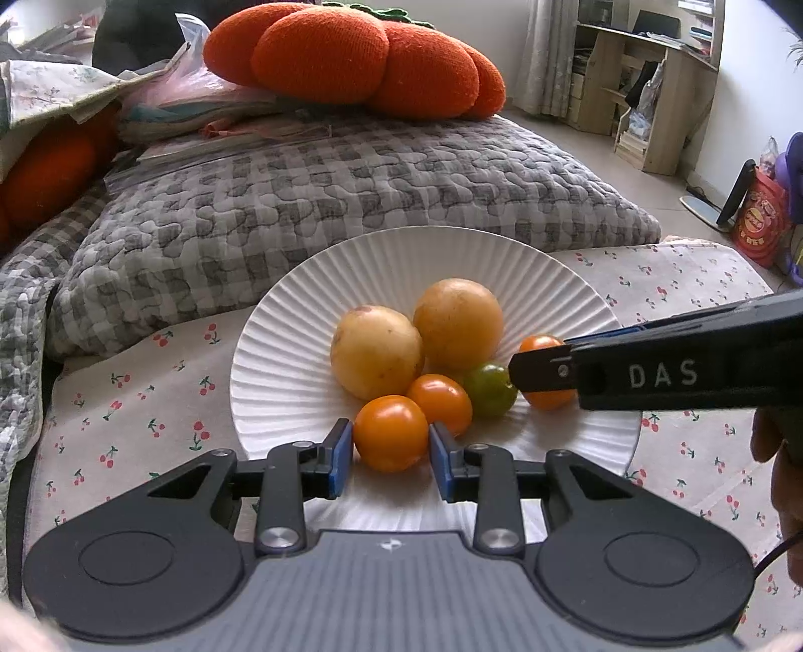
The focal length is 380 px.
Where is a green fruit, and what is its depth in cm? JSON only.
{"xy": [489, 388], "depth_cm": 17.9}
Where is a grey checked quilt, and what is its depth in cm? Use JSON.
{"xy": [193, 243], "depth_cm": 23.2}
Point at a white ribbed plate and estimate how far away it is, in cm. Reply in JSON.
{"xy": [285, 392], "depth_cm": 18.1}
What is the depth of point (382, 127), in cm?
33.7
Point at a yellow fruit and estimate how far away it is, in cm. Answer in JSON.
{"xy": [377, 349], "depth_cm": 17.9}
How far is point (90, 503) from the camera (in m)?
0.160
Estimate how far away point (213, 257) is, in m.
0.237
